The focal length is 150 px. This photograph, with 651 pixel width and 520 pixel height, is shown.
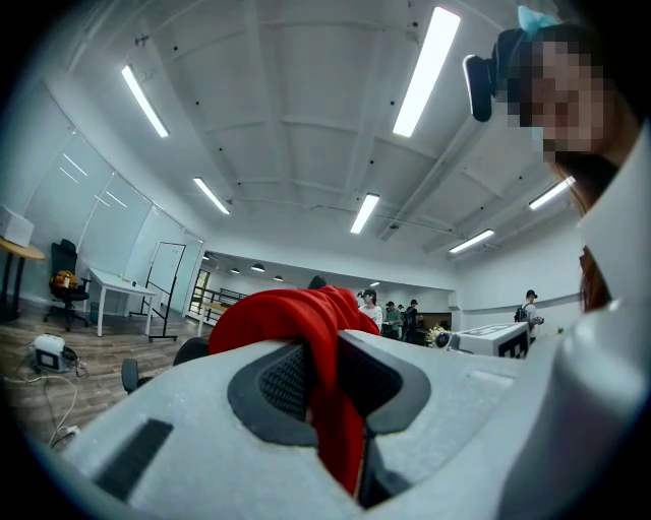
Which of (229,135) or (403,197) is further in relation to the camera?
(403,197)

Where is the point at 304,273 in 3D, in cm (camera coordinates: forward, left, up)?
(550.3, 75.4, -61.5)

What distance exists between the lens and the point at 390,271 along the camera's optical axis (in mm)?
4490

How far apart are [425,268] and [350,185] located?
371.8 cm

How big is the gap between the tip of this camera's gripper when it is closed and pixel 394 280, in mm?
4830

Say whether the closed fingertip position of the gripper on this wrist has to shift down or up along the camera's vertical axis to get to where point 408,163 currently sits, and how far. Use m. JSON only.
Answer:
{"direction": "up", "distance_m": 1.781}

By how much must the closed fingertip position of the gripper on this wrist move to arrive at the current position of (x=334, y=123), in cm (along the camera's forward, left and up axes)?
(189.5, -13.2, 220.9)

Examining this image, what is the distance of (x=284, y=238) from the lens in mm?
4530

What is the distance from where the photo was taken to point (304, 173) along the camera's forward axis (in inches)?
124.17

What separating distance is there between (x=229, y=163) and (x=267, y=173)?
0.939 m

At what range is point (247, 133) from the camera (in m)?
2.236

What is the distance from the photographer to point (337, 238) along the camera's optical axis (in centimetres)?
465.5

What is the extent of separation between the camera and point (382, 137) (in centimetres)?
201.1

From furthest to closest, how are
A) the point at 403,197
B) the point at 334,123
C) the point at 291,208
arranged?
the point at 291,208
the point at 403,197
the point at 334,123

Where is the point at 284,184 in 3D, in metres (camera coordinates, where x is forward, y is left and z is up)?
(3.422, 0.988, 1.750)

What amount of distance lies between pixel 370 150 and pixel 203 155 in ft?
11.043

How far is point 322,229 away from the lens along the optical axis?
4.698 metres

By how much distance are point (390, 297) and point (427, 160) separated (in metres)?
4.576

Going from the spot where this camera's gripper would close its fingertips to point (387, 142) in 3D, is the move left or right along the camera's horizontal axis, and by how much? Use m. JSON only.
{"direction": "right", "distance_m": 1.022}

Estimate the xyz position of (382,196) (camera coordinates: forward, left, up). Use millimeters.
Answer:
(3303, -1335, 1405)

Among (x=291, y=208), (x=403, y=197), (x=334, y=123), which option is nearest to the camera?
(x=334, y=123)

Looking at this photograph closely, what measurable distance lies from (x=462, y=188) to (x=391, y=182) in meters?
1.512

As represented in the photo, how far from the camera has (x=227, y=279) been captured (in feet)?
17.850

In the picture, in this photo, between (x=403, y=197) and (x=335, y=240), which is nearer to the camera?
(x=403, y=197)

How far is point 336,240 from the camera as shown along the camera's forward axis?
463.0 cm

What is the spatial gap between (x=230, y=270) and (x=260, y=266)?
4.977ft
